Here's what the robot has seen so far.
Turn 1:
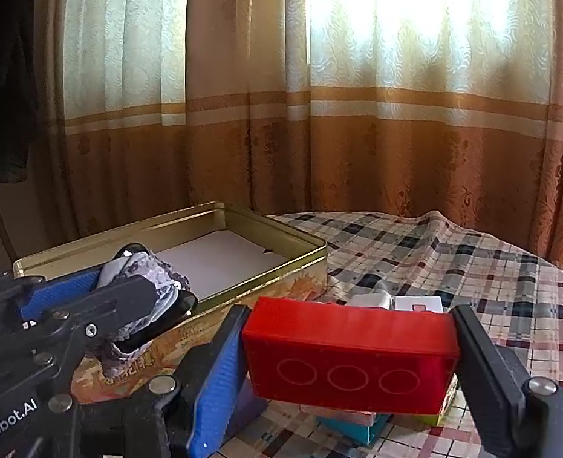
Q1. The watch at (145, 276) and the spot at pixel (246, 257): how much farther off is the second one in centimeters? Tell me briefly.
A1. It's 26 cm farther away.

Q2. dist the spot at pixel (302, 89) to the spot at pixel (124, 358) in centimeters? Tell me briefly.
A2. ~73 cm

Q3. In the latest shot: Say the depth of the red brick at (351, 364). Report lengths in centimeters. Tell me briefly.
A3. Estimated at 10 cm.

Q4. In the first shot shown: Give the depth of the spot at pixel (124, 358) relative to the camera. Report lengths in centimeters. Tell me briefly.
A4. Close to 15 cm.

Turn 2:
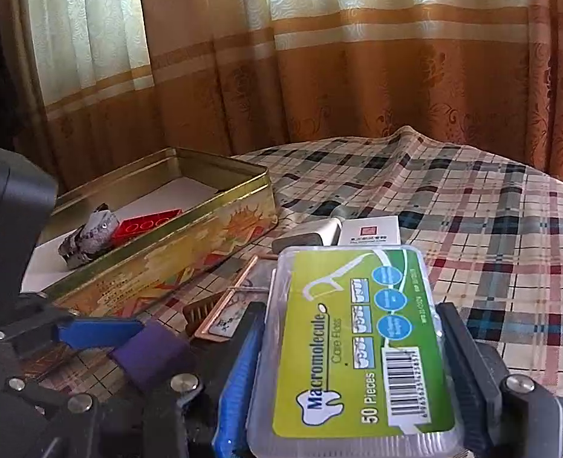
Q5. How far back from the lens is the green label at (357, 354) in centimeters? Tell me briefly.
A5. The green label at (357, 354) sits about 9 cm away.

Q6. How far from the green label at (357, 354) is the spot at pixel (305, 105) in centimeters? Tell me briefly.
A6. 71 cm

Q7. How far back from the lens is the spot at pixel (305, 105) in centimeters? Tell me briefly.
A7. That's 74 cm.

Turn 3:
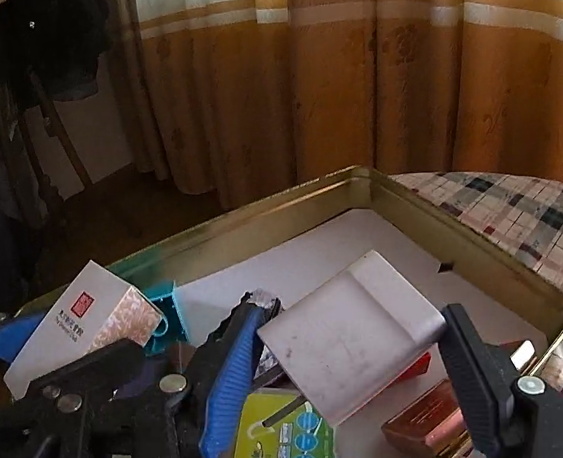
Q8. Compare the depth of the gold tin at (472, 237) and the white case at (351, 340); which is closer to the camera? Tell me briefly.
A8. the white case

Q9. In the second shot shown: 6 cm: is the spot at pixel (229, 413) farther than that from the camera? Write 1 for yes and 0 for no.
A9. 1

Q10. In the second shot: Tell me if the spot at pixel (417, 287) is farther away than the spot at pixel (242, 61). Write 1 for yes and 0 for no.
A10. 0

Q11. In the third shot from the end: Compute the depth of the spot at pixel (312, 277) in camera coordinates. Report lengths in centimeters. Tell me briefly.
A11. Close to 34 cm.

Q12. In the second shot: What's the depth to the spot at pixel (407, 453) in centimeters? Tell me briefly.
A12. That's 7 cm.

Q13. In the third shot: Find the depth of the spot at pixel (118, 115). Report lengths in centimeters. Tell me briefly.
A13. The spot at pixel (118, 115) sits about 156 cm away.

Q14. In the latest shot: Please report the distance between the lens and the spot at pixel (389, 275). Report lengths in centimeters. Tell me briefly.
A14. I'd say 11 cm.

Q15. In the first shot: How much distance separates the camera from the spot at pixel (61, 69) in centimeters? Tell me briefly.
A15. Around 124 cm.

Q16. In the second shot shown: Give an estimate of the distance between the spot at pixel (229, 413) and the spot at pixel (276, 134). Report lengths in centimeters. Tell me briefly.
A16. Somewhere around 77 cm.

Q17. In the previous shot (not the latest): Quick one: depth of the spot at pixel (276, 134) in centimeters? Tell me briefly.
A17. About 81 cm.

